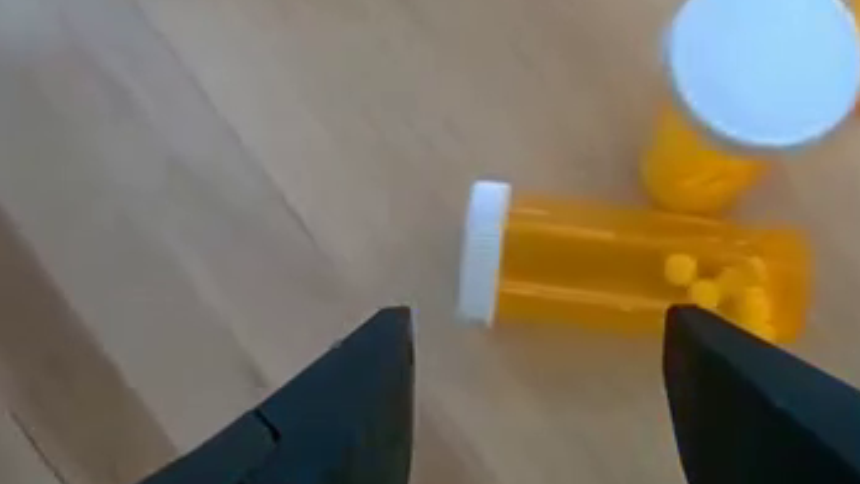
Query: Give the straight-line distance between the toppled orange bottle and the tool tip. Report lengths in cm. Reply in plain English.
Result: Around 4 cm, I'd say.
